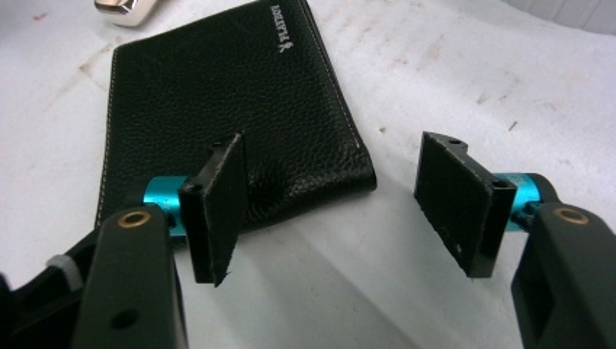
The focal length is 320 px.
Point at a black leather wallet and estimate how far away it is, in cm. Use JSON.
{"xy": [231, 76], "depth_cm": 14.0}
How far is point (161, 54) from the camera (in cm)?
15.9
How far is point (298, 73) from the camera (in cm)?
12.4
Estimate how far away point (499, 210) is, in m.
0.06
